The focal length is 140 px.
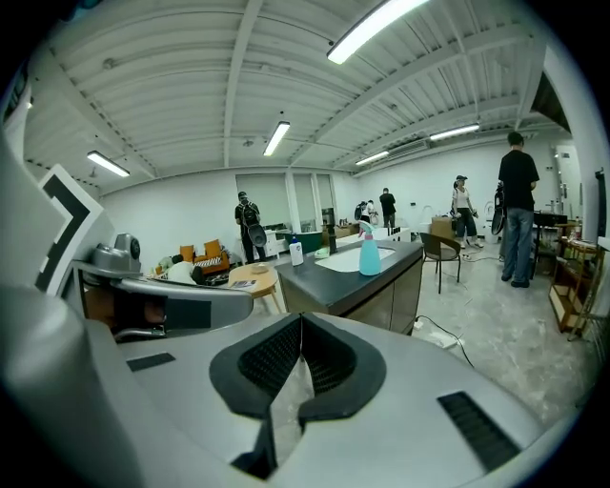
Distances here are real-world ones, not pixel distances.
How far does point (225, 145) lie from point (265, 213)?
2.15 m

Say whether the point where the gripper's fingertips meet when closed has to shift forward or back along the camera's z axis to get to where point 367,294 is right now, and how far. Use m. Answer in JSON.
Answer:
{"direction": "forward", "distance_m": 0.359}

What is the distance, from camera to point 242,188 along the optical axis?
3750mm

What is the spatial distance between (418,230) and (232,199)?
551.6 cm

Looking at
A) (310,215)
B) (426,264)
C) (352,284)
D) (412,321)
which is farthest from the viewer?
(310,215)

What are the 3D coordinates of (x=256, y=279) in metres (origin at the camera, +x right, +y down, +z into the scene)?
(-0.467, 0.373, 1.363)

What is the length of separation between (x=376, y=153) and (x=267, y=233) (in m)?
3.80

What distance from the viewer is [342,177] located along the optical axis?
5108 millimetres

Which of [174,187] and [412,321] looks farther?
[174,187]

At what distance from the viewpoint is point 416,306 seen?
31.49 inches

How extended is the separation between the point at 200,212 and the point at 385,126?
4.95 metres

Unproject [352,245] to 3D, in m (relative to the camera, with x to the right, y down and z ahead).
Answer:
(0.354, 0.024, 1.026)

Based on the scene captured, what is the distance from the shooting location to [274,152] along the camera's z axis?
134.87 inches

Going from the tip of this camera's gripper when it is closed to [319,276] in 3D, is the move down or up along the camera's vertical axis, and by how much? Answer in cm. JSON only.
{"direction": "down", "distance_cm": 8.9}

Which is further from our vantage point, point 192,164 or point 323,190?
point 323,190

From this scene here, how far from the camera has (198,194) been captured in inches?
124.06

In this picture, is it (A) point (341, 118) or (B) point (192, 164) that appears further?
(B) point (192, 164)

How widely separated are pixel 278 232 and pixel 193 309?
4.07 meters

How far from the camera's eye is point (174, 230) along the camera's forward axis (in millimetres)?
2911

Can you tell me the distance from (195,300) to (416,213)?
5318mm

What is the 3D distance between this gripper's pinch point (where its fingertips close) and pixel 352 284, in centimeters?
40.9

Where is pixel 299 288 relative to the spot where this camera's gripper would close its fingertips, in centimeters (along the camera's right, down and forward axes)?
(-0.9, 11.7, 40.9)

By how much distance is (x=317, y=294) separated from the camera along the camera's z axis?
44.0 centimetres

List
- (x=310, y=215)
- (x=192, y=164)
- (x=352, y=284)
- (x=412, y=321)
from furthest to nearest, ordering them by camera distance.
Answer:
(x=310, y=215) > (x=192, y=164) > (x=412, y=321) > (x=352, y=284)

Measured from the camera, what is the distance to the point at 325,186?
5.07 meters

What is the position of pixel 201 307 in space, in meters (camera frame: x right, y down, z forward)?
(-0.068, 0.043, 0.079)

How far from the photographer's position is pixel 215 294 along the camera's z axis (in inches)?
3.53
